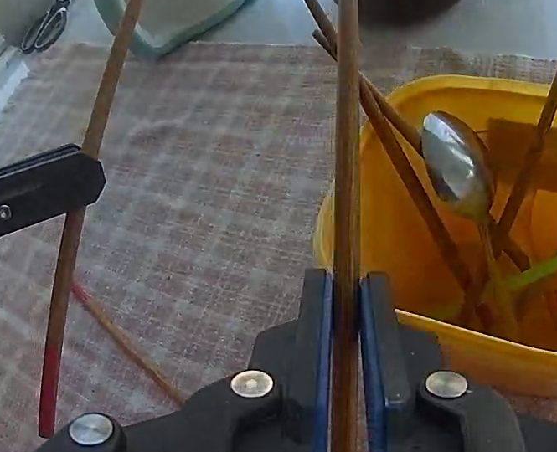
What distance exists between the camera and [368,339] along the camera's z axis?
0.098m

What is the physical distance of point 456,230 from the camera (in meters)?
0.256

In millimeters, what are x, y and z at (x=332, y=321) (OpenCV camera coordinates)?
(11, 21, 111)

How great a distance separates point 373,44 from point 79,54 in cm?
40.9

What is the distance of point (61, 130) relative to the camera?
556 millimetres

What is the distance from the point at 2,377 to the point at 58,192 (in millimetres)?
341

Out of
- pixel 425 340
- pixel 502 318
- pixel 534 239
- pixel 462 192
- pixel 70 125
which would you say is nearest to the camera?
pixel 425 340

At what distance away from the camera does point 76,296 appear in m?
0.419

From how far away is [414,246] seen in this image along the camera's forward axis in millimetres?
259

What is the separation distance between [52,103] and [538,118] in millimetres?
571

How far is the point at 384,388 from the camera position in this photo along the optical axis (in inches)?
3.24

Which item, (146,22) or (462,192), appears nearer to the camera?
(462,192)

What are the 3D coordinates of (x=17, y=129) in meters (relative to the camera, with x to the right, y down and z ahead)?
(-0.343, -0.113, 0.601)

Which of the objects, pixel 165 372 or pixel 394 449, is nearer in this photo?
pixel 394 449

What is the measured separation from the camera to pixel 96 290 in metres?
0.418

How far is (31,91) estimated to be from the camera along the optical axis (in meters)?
0.638

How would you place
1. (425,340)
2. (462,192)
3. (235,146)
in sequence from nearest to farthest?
1. (425,340)
2. (462,192)
3. (235,146)

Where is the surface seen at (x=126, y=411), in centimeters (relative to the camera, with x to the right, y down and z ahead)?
(-11.4, 13.9, 35.3)

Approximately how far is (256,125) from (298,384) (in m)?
0.376

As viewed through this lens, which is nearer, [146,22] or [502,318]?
[502,318]

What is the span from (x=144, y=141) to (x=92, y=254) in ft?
0.404

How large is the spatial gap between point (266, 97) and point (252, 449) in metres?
0.407

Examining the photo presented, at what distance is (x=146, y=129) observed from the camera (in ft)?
1.621
